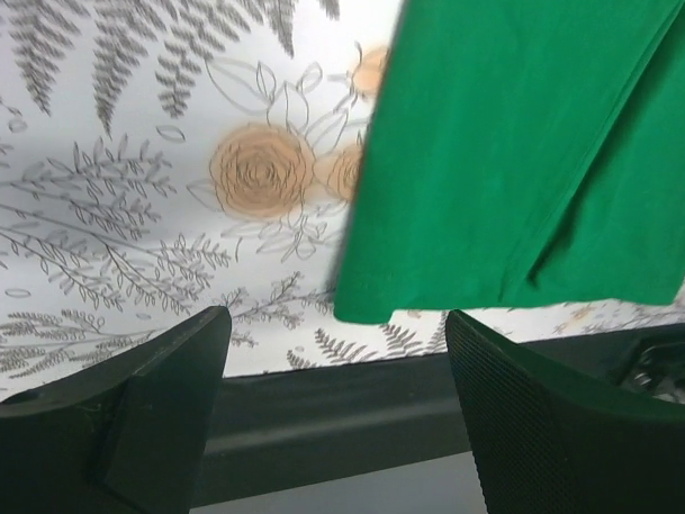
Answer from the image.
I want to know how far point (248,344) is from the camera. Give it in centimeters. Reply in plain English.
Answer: Relative to the camera, point (248,344) sits at a depth of 22.0 centimeters.
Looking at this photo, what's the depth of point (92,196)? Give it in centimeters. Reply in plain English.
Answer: The estimated depth of point (92,196) from the camera is 15.8 centimeters.
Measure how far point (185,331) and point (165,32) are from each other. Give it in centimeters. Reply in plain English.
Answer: A string stretched from point (185,331) to point (165,32) would measure 9.3 centimeters.
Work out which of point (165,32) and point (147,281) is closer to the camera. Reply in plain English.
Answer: Looking at point (165,32) and point (147,281), what sits nearer the lens is point (165,32).
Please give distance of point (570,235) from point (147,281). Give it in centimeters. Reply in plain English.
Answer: Straight-line distance, point (570,235) to point (147,281): 20.6 centimeters.
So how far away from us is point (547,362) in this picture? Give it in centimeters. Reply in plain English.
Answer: The depth of point (547,362) is 9.7 centimeters.
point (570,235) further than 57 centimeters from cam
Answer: No.
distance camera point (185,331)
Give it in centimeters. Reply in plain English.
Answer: Point (185,331) sits 11.7 centimeters from the camera.
